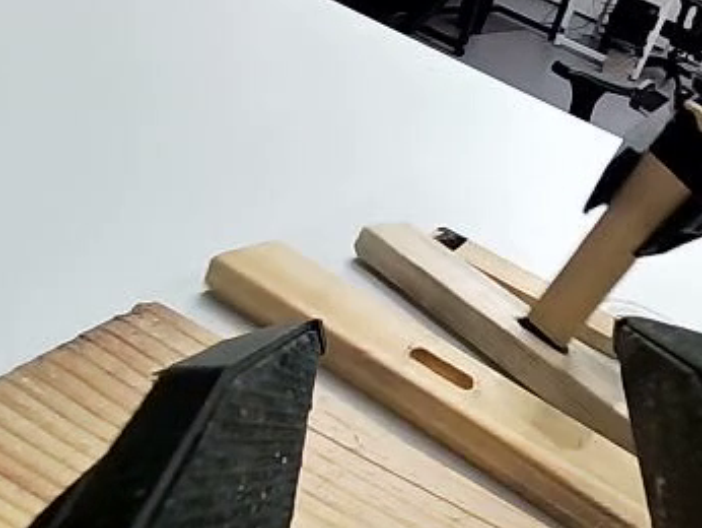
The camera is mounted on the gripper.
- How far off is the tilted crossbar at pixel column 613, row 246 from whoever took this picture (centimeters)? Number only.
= 26.4
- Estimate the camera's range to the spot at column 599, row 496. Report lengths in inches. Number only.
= 8.3
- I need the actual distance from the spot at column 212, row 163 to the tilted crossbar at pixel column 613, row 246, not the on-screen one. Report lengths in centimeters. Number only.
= 24.3
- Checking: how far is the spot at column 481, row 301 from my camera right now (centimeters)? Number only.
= 29.9
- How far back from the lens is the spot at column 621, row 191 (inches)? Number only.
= 10.4
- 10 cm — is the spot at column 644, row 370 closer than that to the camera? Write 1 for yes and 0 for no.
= 1
